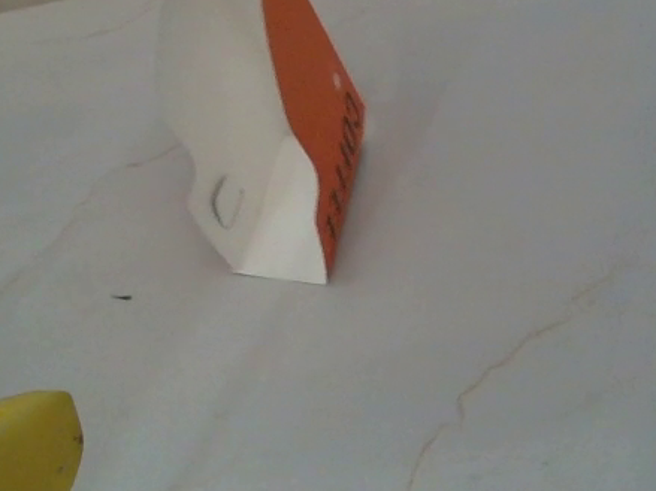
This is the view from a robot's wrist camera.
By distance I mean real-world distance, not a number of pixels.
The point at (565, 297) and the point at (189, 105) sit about 206 mm from each other.
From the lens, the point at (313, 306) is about 303 mm away.
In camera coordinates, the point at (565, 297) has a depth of 278 mm.
